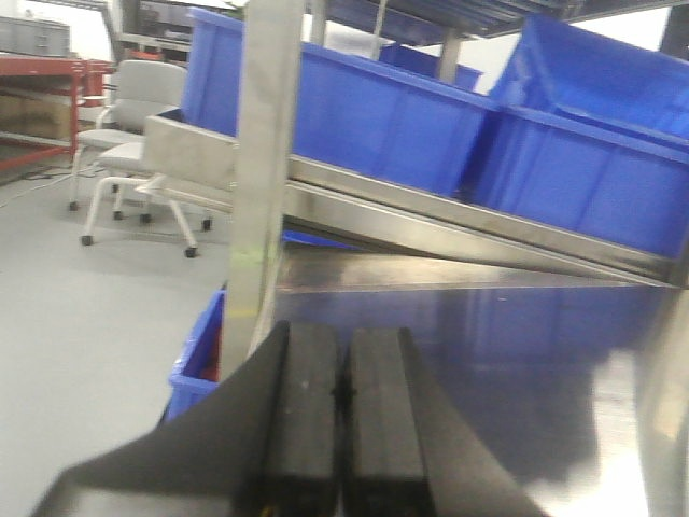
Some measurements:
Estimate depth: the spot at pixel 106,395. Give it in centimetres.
139.0 centimetres.
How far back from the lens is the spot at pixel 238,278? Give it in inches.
26.7 inches.
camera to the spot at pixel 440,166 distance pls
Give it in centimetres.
81.5 centimetres.
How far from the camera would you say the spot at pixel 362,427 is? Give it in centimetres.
8.2 centimetres.
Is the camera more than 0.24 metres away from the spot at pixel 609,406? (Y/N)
Y.
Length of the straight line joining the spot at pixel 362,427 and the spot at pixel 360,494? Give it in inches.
0.4 inches.
